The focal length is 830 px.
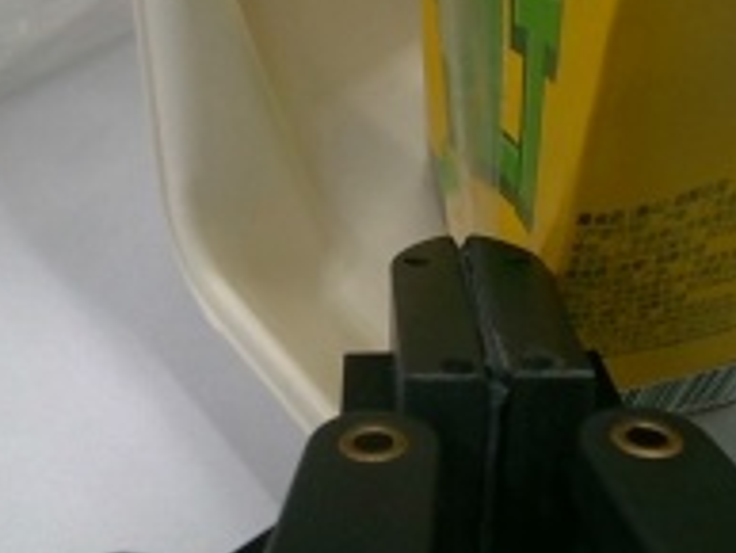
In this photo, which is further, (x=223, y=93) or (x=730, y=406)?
(x=730, y=406)

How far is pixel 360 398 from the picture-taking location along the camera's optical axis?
0.275 feet

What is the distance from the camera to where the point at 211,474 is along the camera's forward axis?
14.6 centimetres

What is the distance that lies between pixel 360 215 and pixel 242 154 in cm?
4.5

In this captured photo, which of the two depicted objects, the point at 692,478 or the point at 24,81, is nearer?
the point at 692,478

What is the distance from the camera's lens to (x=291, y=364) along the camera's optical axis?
0.416ft

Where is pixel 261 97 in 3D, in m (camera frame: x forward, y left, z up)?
(0.124, 0.016, 0.027)

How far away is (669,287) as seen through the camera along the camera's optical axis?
95 mm

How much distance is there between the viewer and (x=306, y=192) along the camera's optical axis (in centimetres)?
15.5

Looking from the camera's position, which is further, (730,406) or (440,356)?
(730,406)

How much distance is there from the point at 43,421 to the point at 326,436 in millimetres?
101

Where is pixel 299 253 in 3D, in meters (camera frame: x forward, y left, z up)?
(0.153, 0.012, 0.004)

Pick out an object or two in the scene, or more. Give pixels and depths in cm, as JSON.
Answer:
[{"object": "yellow carton", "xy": [673, 78], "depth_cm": 7.4}, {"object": "white tray", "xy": [215, 154], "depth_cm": 12.3}]

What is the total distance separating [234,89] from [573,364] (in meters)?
0.067

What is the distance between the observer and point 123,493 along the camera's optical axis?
0.146 m

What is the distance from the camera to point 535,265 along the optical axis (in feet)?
0.288

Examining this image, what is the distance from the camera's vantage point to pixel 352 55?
17.4 cm

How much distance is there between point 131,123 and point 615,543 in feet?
0.505
